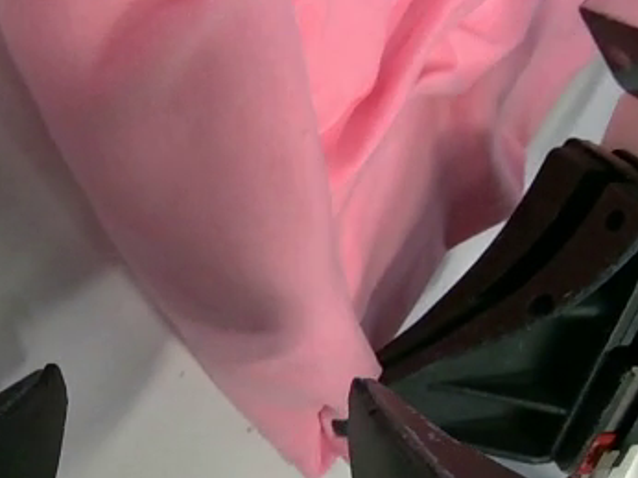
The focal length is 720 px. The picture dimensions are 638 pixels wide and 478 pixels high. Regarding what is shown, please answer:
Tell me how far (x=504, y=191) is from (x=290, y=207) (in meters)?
0.200

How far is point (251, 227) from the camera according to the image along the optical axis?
13.8cm

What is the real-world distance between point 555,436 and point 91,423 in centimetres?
16.8

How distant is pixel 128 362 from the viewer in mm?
180

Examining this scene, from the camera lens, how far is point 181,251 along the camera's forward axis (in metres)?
0.147

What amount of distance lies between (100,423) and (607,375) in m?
0.167

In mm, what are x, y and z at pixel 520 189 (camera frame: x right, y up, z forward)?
(86, 21, 328)

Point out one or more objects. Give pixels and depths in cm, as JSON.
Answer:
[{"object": "pink t-shirt", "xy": [200, 137], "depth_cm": 12.1}]

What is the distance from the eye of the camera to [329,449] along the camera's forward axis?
262 millimetres

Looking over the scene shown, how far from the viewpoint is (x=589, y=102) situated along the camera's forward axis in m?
0.436

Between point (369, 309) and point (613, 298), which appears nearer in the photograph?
point (613, 298)

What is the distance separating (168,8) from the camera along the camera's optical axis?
103 millimetres

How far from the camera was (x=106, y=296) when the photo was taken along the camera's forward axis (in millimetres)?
166

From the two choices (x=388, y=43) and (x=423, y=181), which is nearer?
(x=388, y=43)

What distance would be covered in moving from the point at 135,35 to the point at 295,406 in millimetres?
149

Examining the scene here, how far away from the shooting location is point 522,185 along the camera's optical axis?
33.1 centimetres

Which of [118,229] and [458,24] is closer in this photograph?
[118,229]

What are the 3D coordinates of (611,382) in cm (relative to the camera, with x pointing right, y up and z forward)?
(9.6, -4.8, 24.8)
